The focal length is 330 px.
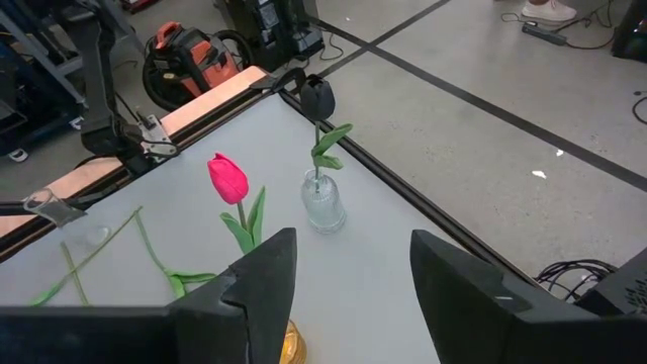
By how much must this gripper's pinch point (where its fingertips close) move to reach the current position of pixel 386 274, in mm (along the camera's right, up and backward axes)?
(86, -122, -398)

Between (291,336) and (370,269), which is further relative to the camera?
(370,269)

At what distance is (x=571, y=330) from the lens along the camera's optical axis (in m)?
0.046

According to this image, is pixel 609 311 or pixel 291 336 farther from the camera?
pixel 609 311

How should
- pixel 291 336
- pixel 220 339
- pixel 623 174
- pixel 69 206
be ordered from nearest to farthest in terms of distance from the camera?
pixel 220 339 → pixel 291 336 → pixel 69 206 → pixel 623 174

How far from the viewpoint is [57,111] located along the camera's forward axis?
2.411 m

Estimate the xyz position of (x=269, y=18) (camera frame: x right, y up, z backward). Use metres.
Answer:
(-0.371, 1.110, -2.176)

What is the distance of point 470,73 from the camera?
2.041 m

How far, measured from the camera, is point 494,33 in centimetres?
224.1

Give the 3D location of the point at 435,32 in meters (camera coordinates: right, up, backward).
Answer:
(0.810, 1.111, -2.379)

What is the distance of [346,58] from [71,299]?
7.246 ft

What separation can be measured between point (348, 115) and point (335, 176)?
1.416 m

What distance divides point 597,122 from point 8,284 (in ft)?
7.523

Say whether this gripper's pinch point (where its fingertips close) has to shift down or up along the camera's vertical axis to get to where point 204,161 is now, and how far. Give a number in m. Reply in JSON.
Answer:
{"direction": "up", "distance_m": 0.070}

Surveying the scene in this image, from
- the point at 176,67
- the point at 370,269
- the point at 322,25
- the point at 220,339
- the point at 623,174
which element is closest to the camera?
the point at 220,339

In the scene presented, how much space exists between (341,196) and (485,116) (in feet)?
4.986

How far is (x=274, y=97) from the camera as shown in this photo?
2.674 feet

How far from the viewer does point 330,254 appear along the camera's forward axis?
21.49 inches

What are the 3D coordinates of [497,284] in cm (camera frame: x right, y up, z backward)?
(3.7, -2.1, -6.9)

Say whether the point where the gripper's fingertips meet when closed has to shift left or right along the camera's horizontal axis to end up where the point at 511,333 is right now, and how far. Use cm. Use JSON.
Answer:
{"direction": "right", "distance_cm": 2.3}

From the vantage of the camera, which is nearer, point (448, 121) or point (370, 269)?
point (370, 269)

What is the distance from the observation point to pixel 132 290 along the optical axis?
572 mm

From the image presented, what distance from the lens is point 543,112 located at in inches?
68.64

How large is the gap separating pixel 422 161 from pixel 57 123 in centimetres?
255.8

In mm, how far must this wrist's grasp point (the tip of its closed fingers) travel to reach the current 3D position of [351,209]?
483

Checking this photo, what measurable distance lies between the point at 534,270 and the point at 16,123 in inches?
128.41

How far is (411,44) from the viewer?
233.3 centimetres
